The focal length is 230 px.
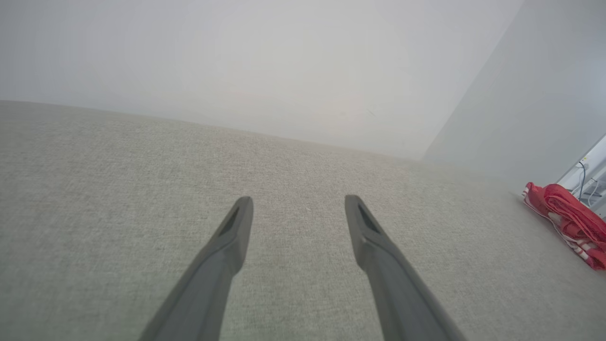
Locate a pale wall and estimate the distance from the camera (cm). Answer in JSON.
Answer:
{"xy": [284, 62], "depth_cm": 47.7}

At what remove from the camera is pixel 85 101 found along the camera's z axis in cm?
42.8

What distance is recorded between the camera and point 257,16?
1.370 ft

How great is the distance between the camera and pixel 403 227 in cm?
24.8

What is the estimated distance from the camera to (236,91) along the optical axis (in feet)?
1.607

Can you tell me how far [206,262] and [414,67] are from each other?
638 mm

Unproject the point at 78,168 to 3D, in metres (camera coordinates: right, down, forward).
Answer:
(-0.197, -0.011, 0.194)

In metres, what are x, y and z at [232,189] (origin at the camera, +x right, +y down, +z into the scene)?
(-0.068, 0.008, 0.221)

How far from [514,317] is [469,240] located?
8.5cm

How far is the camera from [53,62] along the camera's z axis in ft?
1.245

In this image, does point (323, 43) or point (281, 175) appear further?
point (323, 43)

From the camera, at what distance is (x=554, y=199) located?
1.228 feet

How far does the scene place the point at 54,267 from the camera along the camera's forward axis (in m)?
0.131

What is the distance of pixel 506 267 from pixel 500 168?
30.89 inches

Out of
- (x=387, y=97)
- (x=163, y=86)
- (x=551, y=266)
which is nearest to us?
(x=551, y=266)

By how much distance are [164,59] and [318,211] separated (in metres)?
0.423

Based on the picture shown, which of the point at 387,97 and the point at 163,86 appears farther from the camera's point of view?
the point at 387,97

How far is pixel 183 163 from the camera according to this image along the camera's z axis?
0.769ft

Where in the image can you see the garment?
[565,219]
